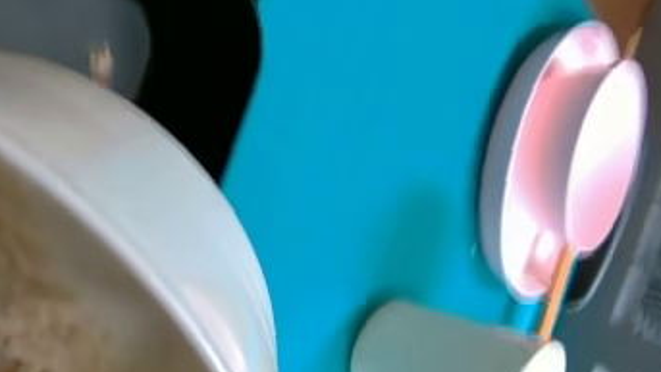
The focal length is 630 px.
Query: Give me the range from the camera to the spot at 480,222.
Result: 39.2 centimetres
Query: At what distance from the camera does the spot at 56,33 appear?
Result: 17.0 centimetres
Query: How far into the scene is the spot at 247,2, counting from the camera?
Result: 16.8 centimetres
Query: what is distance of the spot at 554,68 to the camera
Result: 38.1 centimetres
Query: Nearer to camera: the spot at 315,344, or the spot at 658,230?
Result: the spot at 315,344
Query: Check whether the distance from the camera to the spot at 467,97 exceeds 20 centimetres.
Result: yep
